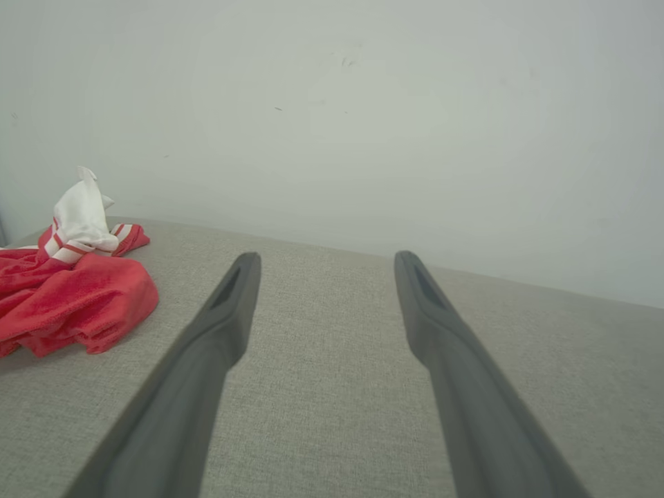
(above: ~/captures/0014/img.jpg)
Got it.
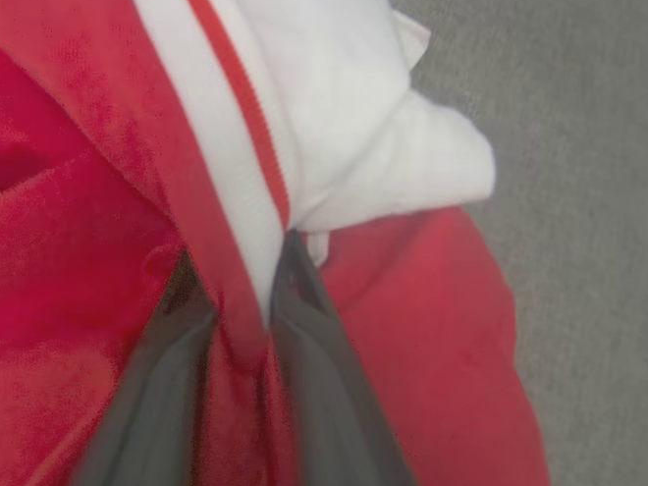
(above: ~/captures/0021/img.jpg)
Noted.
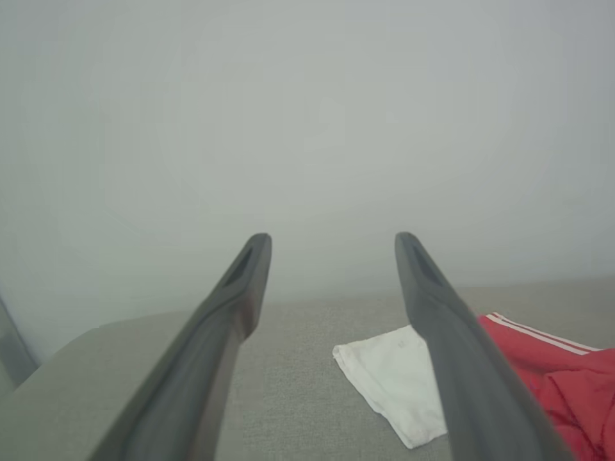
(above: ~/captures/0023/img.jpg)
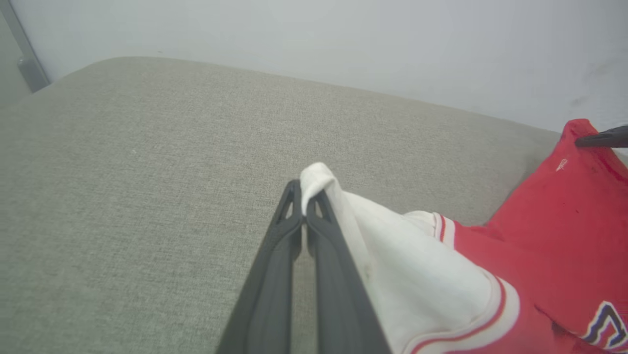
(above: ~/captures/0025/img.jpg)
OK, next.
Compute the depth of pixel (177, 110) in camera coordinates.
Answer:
around 0.274 m
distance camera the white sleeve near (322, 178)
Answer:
around 0.090 m
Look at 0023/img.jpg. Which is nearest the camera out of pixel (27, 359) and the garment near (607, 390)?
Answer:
the garment near (607, 390)
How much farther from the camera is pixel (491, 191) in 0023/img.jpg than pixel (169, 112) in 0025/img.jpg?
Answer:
0.307 m
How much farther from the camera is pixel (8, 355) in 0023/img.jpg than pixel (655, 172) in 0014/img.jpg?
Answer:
0.173 m
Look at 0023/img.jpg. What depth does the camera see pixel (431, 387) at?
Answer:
around 0.296 m
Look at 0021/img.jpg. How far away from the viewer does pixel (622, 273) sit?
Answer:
around 0.179 m
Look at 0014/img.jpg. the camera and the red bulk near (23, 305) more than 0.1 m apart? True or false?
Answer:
true
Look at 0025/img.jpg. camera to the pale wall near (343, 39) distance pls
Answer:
around 0.539 m
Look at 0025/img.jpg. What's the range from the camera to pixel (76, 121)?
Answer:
around 0.240 m
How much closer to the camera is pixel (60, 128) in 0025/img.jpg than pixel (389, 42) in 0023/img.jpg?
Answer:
0.270 m
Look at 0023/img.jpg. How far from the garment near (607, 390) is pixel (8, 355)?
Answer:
around 1.073 m
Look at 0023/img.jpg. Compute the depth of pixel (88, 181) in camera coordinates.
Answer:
around 0.618 m
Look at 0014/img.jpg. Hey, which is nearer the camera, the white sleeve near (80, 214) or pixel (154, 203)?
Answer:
the white sleeve near (80, 214)
